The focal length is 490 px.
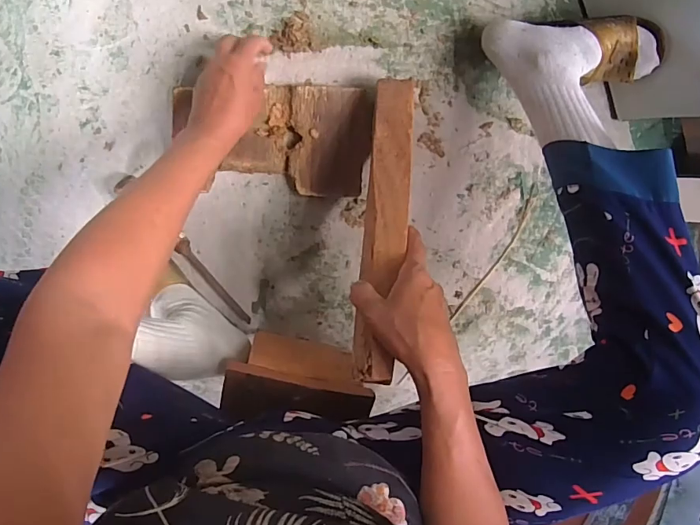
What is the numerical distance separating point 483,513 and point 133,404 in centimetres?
30.1

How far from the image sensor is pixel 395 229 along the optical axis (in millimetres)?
445

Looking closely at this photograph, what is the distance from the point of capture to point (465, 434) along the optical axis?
363mm

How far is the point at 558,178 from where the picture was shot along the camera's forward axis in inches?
17.16

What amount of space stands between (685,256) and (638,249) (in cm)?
5.0

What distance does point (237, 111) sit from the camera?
16.75 inches

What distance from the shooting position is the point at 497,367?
0.65 metres

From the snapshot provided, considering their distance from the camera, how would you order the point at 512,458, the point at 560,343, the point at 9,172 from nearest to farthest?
the point at 512,458
the point at 9,172
the point at 560,343

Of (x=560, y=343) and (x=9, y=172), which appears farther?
(x=560, y=343)

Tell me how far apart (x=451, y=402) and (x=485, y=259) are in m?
0.28

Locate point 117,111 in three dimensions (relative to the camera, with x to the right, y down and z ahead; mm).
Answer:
(-268, -186, 510)

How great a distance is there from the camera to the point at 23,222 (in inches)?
20.66

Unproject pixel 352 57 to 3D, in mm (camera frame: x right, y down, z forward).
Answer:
(9, -235, 525)

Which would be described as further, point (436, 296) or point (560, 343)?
point (560, 343)

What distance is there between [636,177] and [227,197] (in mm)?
439

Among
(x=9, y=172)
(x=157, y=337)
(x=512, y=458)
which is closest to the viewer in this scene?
(x=512, y=458)

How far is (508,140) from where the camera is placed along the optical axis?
56.9 centimetres

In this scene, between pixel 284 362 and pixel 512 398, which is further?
pixel 284 362

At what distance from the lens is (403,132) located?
47.9 centimetres

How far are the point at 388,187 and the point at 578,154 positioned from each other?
0.19 m

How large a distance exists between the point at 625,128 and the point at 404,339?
0.46 m

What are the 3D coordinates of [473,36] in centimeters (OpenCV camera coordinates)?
(15.5, -27.1, 52.8)

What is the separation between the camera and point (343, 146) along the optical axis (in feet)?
1.78
